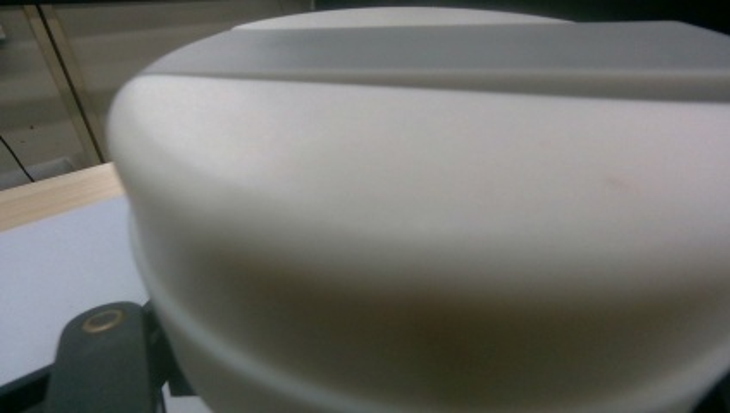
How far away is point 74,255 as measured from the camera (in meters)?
0.21

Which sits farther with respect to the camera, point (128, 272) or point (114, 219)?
point (114, 219)

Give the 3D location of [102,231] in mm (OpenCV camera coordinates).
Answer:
(-161, 15, 228)

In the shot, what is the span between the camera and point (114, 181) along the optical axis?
1.030ft

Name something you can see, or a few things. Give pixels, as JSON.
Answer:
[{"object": "lid", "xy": [431, 172]}]

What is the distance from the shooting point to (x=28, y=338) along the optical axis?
0.549ft

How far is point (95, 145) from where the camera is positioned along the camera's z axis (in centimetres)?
119.9

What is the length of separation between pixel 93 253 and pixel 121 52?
3.971ft

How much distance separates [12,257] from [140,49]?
1210 millimetres

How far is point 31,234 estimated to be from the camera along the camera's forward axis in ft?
0.73

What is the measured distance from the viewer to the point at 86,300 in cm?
18.6

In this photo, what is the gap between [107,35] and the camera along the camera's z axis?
3.595ft

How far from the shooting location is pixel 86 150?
46.75 inches

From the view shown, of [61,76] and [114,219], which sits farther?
[61,76]

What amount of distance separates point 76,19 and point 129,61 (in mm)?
160

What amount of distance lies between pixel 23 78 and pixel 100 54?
200 millimetres

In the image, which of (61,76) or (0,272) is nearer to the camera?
(0,272)

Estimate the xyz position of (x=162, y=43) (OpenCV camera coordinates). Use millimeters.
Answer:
(-658, -530, 1205)
